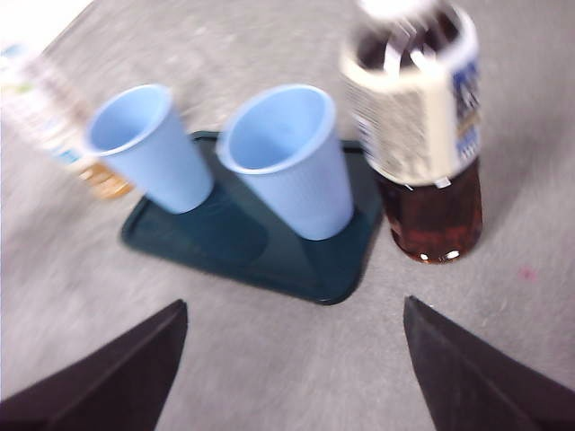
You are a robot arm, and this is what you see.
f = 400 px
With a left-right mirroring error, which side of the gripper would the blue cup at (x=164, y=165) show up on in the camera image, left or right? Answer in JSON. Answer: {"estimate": "right"}
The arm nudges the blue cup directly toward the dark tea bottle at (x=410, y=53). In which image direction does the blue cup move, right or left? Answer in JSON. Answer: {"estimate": "right"}
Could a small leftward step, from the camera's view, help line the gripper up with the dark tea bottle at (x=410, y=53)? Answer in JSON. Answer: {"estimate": "no"}
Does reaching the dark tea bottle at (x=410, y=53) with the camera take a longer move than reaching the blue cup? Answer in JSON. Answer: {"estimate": "no"}
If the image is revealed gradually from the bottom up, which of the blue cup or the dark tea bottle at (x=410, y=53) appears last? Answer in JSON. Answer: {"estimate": "the dark tea bottle"}
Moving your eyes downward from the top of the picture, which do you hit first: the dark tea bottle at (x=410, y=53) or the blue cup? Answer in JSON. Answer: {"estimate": "the dark tea bottle"}
